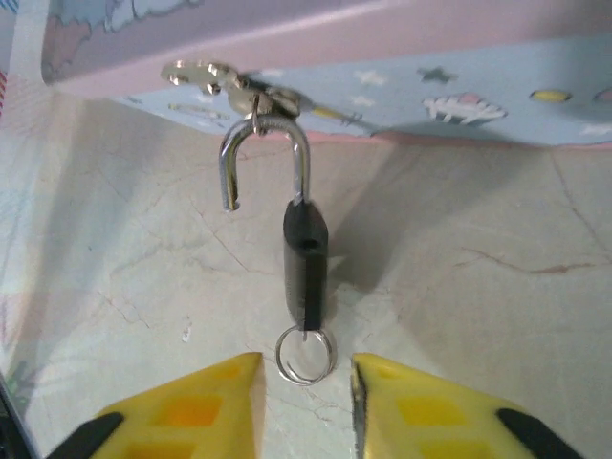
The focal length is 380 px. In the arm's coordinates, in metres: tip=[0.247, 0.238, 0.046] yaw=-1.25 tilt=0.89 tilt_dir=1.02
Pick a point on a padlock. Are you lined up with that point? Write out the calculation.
Padlock: pixel (305, 263)
Spot straight below the gripper: (377, 354)
Error right in the picture ≈ -0.002 m
Error up in the picture ≈ 0.027 m
Picture right, in the arm's axes = (cos(yaw), sin(yaw)) = (cos(-1.25), sin(-1.25)) = (0.315, -0.949)
Picture up, in the arm's axes = (-sin(yaw), cos(yaw)) = (0.949, 0.315)
Move = error right × picture right + error up × picture up = -0.002 × (0.315, -0.949) + 0.027 × (0.949, 0.315) = (0.025, 0.010) m
New position = tip + move = (0.247, 0.238) + (0.025, 0.010) = (0.272, 0.248) m
Length of the move = √(0.025² + 0.010²) = 0.027 m
Lined up (within 0.02 m)? 0.027 ≥ 0.02, so no
